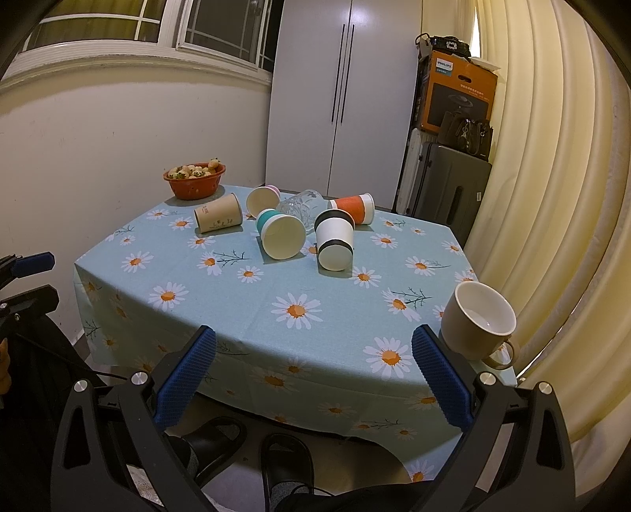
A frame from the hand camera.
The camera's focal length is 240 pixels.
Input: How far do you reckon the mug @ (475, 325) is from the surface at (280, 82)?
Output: approximately 182.1 centimeters
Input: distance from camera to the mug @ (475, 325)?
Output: approximately 21.4 centimeters
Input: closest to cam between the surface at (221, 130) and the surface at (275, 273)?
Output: the surface at (275, 273)
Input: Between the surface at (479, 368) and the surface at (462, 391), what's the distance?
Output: approximately 26.2 centimeters
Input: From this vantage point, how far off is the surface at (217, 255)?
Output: approximately 39.2 centimeters
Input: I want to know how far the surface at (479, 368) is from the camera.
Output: approximately 23.7 centimeters
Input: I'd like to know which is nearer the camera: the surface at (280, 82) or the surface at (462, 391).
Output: the surface at (462, 391)
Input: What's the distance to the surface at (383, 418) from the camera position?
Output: approximately 28.1 centimeters
